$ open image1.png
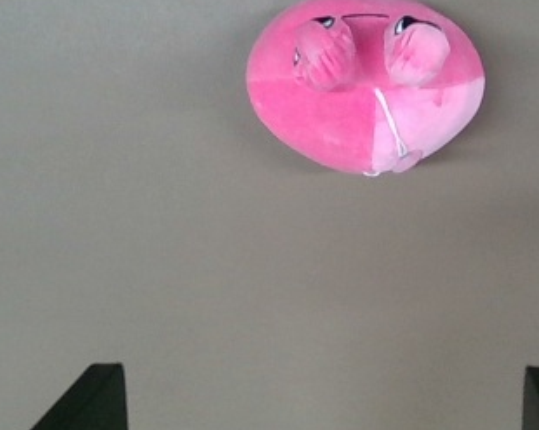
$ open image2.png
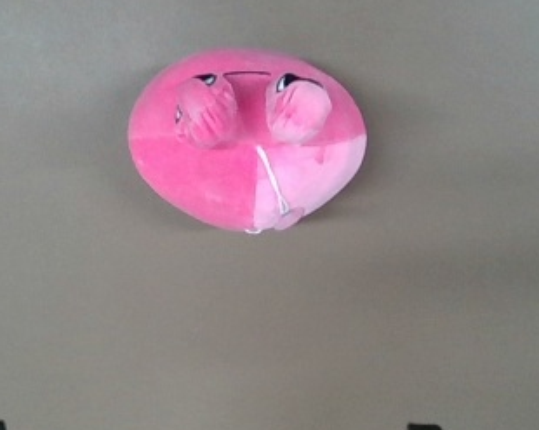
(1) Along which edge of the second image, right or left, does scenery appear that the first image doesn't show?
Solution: Right.
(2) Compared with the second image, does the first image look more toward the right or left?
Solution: Left.
